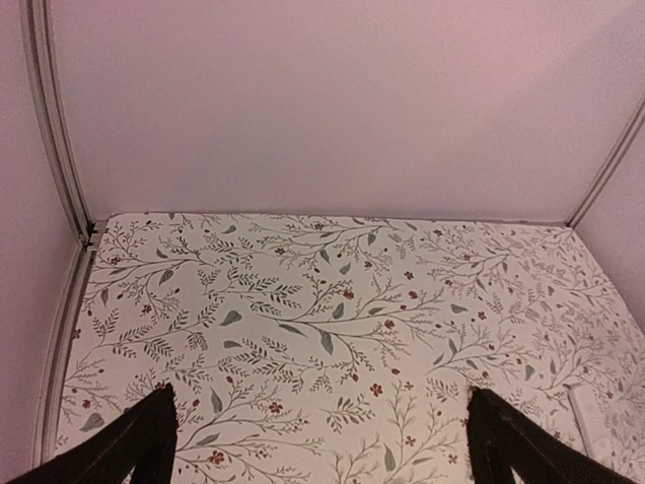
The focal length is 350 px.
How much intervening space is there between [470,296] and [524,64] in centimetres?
41.4

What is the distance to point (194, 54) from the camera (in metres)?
0.38

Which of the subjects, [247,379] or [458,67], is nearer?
[247,379]

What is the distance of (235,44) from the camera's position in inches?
15.13

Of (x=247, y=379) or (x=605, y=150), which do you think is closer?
(x=247, y=379)

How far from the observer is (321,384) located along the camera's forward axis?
1.314 feet

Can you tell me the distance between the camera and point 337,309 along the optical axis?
0.48 meters

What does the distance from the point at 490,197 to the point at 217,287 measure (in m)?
0.58

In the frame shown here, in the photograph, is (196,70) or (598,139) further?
(598,139)

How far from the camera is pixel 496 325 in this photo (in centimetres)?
51.4

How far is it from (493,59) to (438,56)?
0.10m

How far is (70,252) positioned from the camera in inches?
19.00

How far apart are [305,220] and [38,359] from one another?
0.48 m

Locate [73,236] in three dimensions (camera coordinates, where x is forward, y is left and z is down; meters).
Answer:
(0.490, 0.428, -0.007)

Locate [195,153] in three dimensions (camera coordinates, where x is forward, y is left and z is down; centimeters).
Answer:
(48.8, 19.2, -13.3)

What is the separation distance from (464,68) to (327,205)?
0.34m

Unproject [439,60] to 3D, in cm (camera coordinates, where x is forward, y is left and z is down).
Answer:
(45.0, -17.6, -27.1)

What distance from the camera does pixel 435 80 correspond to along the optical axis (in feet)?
1.56

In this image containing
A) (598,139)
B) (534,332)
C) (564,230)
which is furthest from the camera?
(564,230)

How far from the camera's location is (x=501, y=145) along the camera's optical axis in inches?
23.28

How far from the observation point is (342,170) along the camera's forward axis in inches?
22.44

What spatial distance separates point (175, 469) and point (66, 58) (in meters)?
0.52

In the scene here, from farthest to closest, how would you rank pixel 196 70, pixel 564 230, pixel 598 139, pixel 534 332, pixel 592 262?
pixel 564 230 > pixel 592 262 > pixel 598 139 > pixel 534 332 > pixel 196 70
